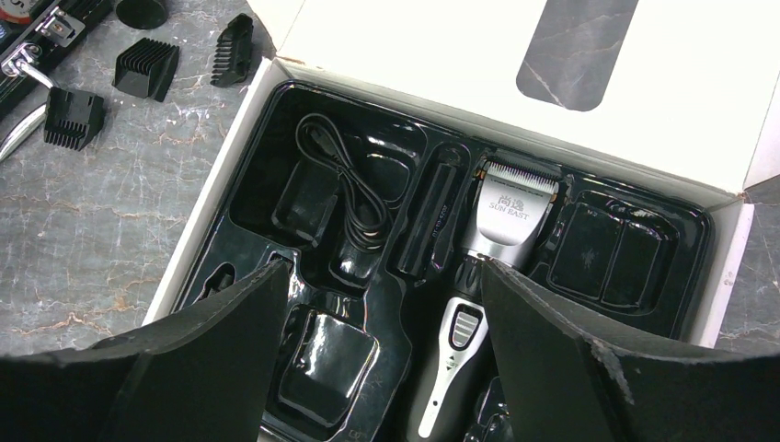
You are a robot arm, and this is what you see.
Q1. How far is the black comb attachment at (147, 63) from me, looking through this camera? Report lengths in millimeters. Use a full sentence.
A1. In camera coordinates, the black comb attachment at (147, 63) has a depth of 331 mm.

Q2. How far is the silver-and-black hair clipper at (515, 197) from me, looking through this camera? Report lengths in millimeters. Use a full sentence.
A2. In camera coordinates, the silver-and-black hair clipper at (515, 197) has a depth of 222 mm.

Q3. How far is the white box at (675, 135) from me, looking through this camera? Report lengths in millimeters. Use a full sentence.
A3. In camera coordinates, the white box at (675, 135) has a depth of 192 mm.

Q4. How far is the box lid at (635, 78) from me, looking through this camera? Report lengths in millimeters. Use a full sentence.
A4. In camera coordinates, the box lid at (635, 78) has a depth of 202 mm.

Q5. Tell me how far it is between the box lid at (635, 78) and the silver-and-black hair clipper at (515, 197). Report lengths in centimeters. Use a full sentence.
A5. Between the box lid at (635, 78) and the silver-and-black hair clipper at (515, 197), the distance is 8.4 cm.

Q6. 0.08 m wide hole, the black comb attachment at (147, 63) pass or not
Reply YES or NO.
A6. YES.

